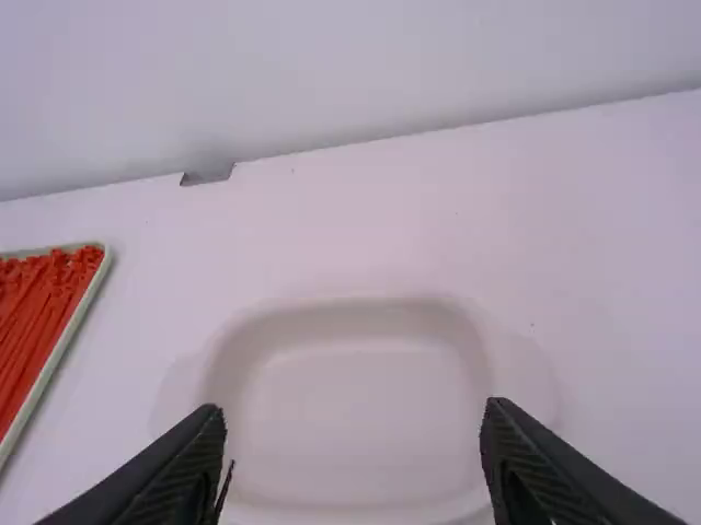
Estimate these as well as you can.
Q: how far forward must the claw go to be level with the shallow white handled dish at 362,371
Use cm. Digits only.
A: 17.1
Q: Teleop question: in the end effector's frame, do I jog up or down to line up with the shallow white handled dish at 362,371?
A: down
